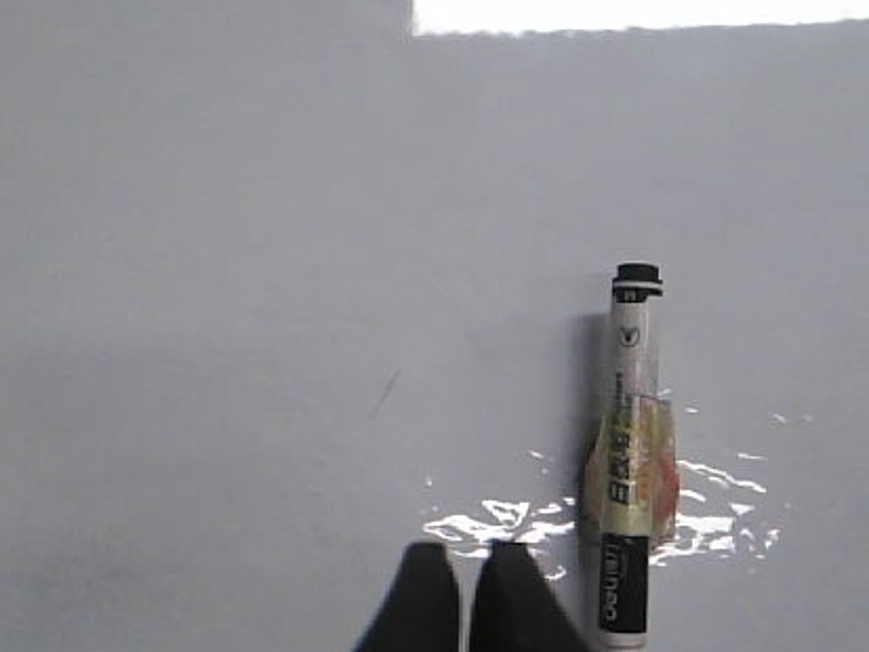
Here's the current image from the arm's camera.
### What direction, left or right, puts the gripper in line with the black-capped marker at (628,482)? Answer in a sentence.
Measured against the claw, the black-capped marker at (628,482) lies right.

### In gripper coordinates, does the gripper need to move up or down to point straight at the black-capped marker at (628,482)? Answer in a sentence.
For pointing at the black-capped marker at (628,482), the required vertical shift in the gripper's frame is down.

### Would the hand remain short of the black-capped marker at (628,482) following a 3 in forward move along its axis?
Yes

